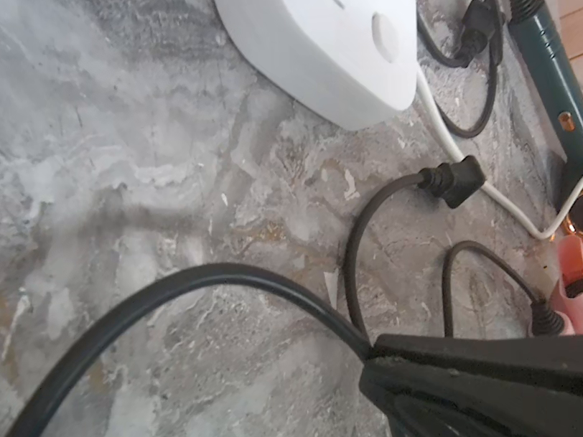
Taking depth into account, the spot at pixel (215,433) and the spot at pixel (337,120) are 13.0 cm apart.
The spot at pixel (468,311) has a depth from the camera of 29.6 cm.
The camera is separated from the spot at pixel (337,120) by 21.4 cm.
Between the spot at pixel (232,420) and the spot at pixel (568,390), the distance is 10.1 cm.
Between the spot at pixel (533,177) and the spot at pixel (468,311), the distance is 20.6 cm.
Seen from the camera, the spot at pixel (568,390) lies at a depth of 12.6 cm.
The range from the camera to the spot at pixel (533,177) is 44.4 cm.
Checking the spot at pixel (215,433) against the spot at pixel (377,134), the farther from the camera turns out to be the spot at pixel (377,134).
